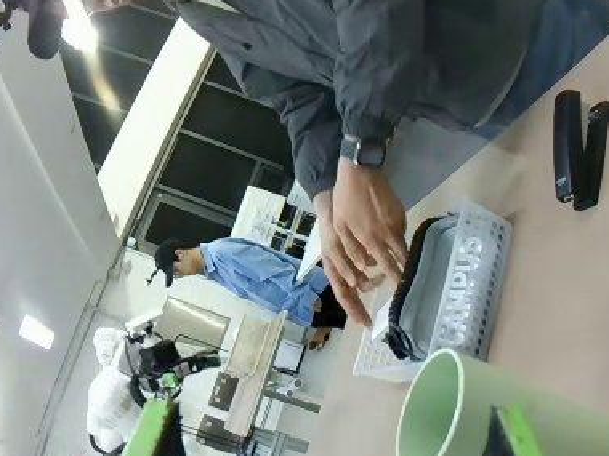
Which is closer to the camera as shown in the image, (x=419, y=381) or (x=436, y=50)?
(x=419, y=381)

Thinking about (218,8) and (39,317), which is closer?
(218,8)

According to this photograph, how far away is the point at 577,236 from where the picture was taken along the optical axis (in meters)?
0.53

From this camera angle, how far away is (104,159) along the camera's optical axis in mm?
5542

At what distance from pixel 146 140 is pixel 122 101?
1.572 ft

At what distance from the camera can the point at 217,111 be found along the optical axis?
644.8 cm

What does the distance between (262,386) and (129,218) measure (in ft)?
11.66

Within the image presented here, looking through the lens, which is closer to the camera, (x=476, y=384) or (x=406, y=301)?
(x=476, y=384)

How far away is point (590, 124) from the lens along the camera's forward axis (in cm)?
53.8

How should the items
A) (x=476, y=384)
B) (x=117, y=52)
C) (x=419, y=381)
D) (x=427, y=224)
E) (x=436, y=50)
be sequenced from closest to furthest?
(x=476, y=384) → (x=419, y=381) → (x=427, y=224) → (x=436, y=50) → (x=117, y=52)

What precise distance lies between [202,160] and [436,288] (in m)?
5.73

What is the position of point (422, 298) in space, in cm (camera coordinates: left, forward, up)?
(-13.9, 67.5, -8.3)

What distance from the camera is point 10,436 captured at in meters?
4.05

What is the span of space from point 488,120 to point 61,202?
3696mm

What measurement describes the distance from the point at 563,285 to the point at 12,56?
9.616 ft

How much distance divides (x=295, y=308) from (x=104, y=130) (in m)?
3.74

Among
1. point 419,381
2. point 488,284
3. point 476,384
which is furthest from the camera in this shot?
point 488,284

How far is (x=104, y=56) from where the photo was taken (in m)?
5.53

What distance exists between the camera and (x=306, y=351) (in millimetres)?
5551

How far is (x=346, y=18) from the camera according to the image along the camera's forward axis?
64.1 centimetres

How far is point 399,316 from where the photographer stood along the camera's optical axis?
0.66 m

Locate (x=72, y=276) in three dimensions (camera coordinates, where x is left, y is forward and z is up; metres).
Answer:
(1.956, 4.650, -0.402)

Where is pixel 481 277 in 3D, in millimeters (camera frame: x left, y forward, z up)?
(-205, 653, -57)
